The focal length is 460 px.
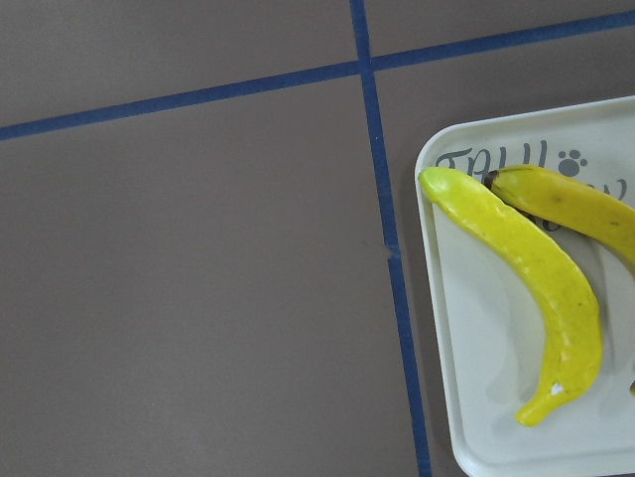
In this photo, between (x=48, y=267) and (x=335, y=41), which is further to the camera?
(x=48, y=267)

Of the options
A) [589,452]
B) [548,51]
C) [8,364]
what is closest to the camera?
[548,51]

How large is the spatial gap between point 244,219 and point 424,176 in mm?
136

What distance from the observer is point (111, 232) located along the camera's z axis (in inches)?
14.15

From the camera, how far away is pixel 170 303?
36.1 cm

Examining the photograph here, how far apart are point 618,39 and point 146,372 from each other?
1.394 feet

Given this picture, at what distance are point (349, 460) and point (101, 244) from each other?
257 mm

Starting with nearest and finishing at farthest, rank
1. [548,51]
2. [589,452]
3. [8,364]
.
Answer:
[548,51] → [589,452] → [8,364]

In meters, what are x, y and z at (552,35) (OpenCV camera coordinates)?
(0.163, -0.143, 0.320)

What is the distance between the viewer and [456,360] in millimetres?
344

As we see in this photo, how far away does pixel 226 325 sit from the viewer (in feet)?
1.18

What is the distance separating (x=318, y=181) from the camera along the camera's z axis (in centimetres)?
34.3

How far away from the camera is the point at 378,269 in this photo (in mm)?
345

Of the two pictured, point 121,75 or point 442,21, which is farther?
point 121,75

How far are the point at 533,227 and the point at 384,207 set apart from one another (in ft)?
0.33

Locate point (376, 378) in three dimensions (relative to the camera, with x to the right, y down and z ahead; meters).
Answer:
(0.045, 0.105, 0.353)

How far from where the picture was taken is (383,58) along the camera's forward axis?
13.03 inches

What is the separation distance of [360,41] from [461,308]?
0.21 meters

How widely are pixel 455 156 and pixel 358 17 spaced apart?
0.398 ft

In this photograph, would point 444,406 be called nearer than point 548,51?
No

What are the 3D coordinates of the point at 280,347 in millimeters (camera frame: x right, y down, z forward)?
(-29, 82, 357)

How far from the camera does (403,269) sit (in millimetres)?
344

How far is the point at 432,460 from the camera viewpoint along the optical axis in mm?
354
